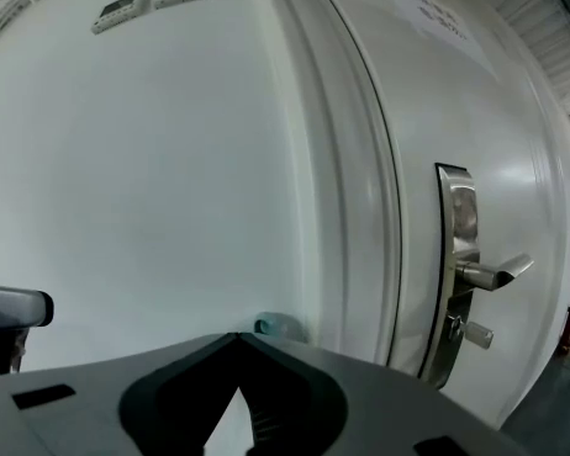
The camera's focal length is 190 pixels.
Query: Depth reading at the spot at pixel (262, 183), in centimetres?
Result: 16.8cm
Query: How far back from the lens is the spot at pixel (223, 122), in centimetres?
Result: 16.1cm
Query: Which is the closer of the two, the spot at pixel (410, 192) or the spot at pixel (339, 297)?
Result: The spot at pixel (339, 297)
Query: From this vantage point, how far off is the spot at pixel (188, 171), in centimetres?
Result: 15.6cm
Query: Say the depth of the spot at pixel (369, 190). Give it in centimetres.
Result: 16.5cm
